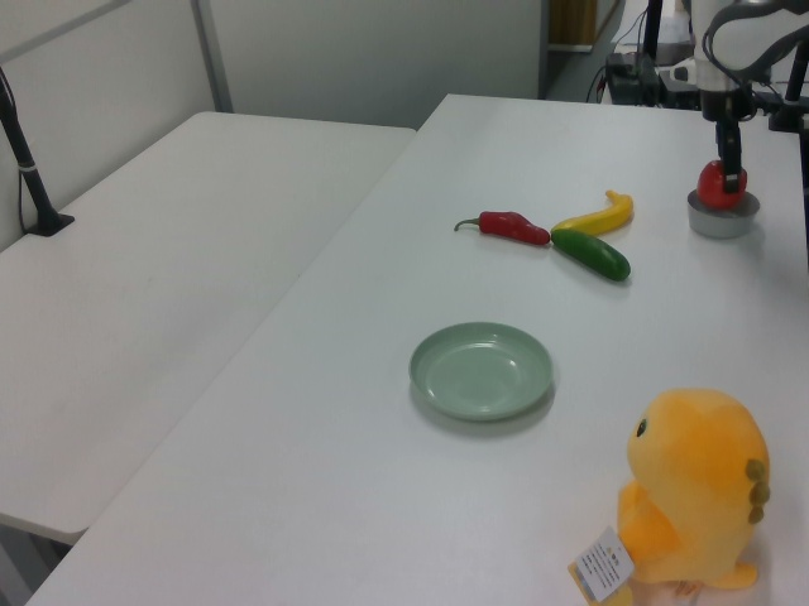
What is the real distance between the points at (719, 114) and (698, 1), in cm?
17.7
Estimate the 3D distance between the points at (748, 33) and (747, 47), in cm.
1.8
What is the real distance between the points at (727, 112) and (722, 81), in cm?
5.5
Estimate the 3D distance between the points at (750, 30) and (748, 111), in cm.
22.2
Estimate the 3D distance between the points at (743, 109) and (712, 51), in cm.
17.6
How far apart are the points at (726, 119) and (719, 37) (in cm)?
19.8
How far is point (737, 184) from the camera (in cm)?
125.5
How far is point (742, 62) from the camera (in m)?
1.034
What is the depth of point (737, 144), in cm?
119.5
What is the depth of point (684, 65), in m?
1.222
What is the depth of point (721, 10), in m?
1.112
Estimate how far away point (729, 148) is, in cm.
120.2
